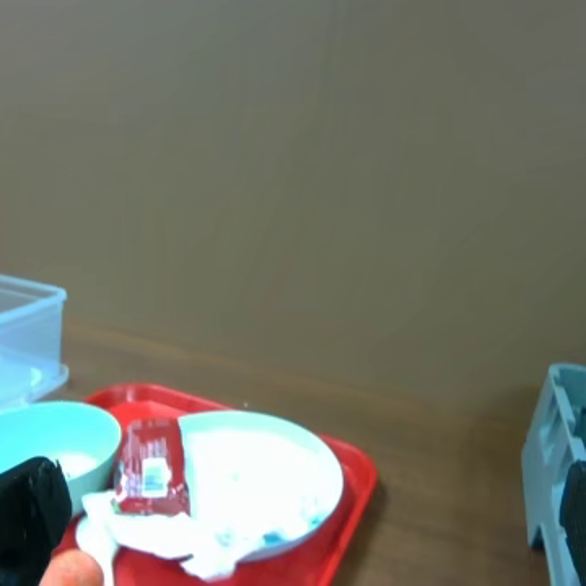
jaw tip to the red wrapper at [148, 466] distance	336mm
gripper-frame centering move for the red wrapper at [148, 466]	123mm to the left / 211mm down
